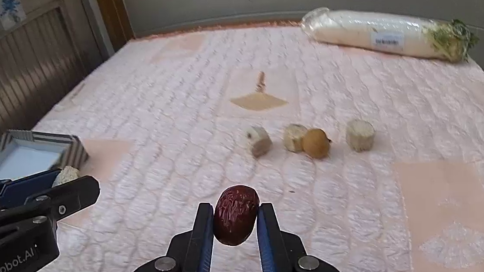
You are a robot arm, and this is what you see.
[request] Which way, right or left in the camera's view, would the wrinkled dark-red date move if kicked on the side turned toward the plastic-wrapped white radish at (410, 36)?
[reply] Left
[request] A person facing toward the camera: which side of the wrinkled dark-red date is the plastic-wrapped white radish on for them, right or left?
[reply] Left
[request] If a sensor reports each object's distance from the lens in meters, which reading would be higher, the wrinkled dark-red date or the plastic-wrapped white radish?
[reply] The plastic-wrapped white radish
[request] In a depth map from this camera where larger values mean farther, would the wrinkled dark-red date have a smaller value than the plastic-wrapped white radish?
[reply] Yes
